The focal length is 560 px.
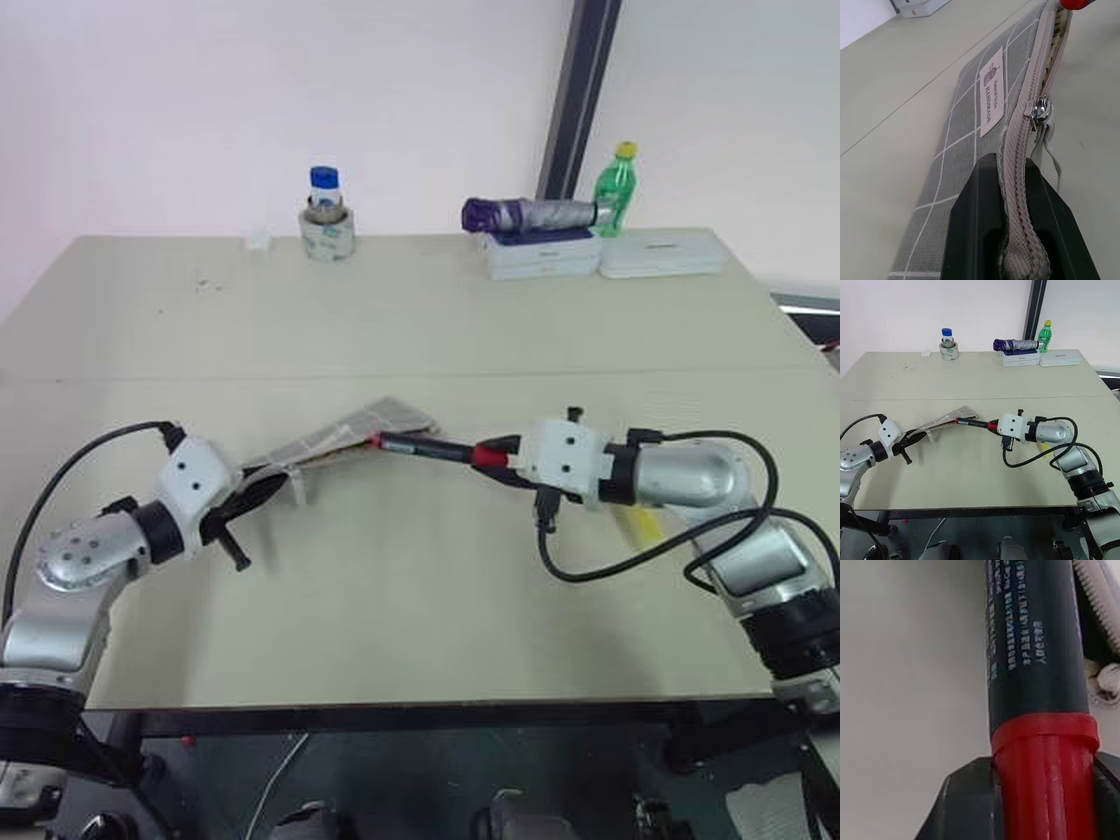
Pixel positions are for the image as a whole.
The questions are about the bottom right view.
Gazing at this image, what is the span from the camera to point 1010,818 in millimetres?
86

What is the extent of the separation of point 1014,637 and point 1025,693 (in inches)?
0.51

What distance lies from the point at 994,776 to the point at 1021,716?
0.01 metres

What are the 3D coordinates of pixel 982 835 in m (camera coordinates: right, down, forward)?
(0.000, 0.017, 0.070)

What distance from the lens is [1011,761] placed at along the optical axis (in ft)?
0.30

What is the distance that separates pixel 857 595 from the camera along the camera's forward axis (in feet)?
0.67

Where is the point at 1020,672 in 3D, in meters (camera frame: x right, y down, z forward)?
(0.007, -0.005, 0.100)

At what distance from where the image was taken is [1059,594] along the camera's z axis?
0.11 meters

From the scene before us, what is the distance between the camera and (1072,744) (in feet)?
0.30

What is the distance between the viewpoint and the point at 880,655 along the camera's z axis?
195 mm

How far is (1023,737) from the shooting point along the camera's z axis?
92mm

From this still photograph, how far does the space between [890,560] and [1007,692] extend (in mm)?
142

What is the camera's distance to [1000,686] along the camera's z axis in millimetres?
101

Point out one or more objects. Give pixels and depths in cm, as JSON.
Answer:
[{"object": "red marker", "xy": [1028, 620], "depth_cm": 10.5}]
